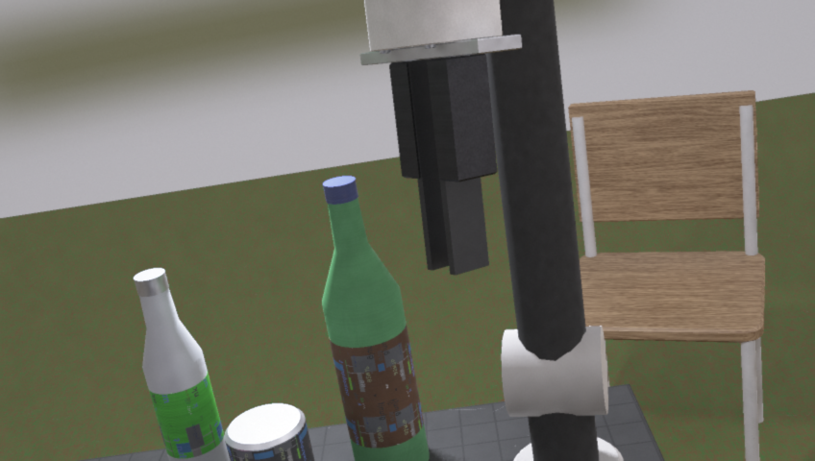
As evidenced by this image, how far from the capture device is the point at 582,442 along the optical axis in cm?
79.6

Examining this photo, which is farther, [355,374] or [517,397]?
[355,374]

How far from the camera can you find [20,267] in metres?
4.50

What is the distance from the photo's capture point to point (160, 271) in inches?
35.40

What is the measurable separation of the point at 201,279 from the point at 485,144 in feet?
11.98

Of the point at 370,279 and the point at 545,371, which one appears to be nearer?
the point at 545,371

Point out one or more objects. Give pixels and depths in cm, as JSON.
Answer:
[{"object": "bottle", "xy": [178, 377], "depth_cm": 90.2}]

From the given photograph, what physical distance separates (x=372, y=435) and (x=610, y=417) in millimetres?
252

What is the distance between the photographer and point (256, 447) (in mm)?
801

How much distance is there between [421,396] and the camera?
2717 mm

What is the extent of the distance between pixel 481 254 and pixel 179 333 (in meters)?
0.55

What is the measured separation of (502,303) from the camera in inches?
127.37

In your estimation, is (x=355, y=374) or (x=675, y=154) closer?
(x=355, y=374)

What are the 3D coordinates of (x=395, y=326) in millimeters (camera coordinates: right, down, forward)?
(-11, 90, 864)

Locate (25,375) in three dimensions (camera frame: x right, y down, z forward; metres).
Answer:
(-1.372, 0.519, 3.304)

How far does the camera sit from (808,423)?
7.515 feet

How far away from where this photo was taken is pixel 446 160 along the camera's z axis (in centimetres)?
40.4

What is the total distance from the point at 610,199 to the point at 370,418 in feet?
4.90
